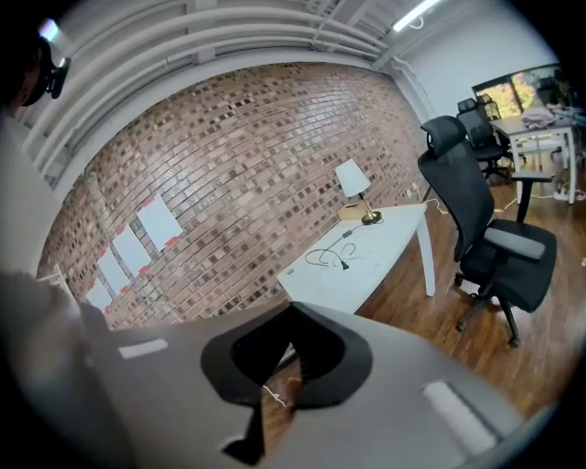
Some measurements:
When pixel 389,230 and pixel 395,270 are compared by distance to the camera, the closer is pixel 389,230.
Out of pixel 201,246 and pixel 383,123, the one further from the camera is pixel 383,123.
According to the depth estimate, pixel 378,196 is 125 cm from the camera.
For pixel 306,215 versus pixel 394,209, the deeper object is pixel 306,215.
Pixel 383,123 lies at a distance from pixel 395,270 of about 179 cm.
